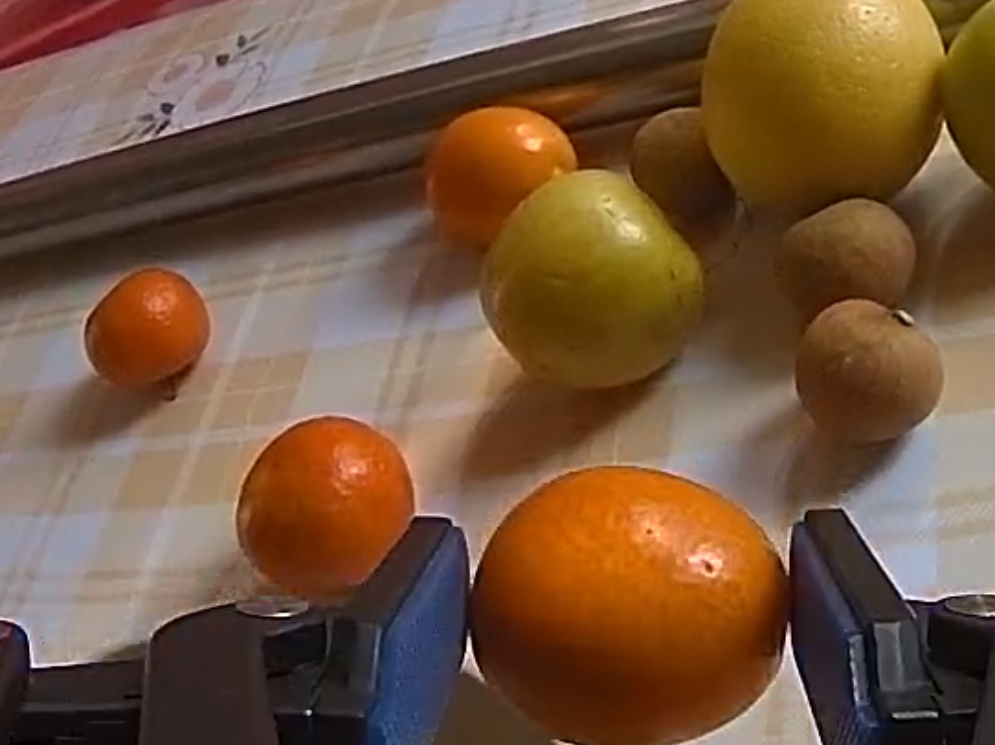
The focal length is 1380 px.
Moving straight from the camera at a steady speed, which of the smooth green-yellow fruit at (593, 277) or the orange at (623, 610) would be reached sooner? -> the orange
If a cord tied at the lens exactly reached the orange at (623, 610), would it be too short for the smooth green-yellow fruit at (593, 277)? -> yes
